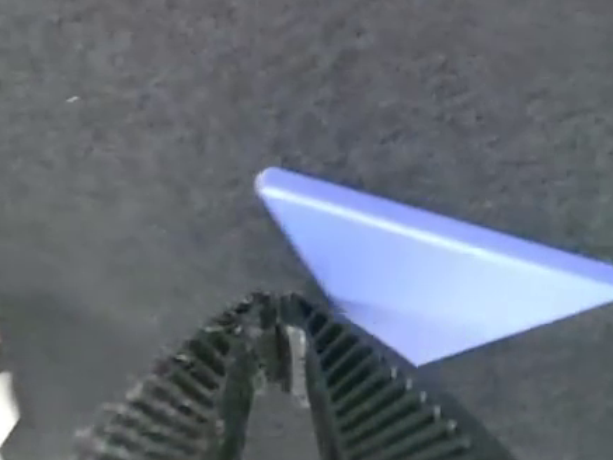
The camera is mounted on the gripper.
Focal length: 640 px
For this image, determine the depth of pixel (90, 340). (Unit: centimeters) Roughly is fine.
14
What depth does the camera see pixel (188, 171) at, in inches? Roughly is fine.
5
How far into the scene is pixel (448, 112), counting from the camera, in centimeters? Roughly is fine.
11
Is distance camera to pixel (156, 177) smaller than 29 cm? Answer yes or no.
Yes
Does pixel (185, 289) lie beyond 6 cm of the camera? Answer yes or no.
Yes
